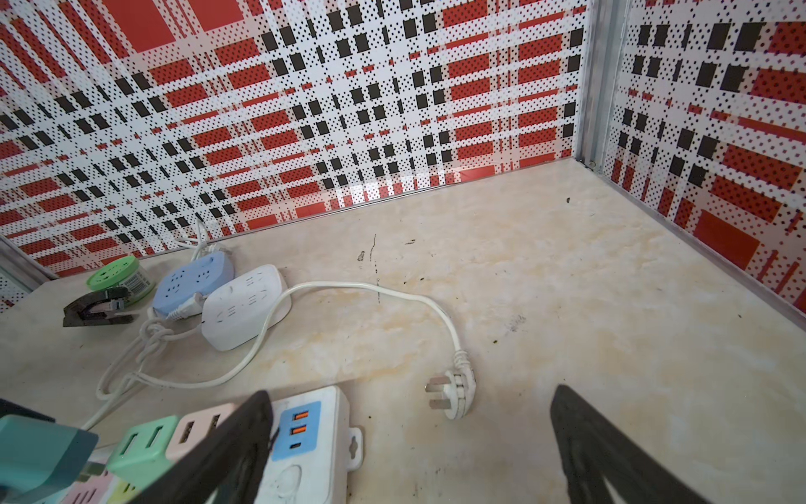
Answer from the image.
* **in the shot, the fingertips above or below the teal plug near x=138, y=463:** above
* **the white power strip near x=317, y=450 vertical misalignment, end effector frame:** 123 millimetres down
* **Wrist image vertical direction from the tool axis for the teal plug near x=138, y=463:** down
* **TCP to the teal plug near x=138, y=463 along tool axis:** 41 millimetres
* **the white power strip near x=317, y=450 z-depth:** 199 millimetres
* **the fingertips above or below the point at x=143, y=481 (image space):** above
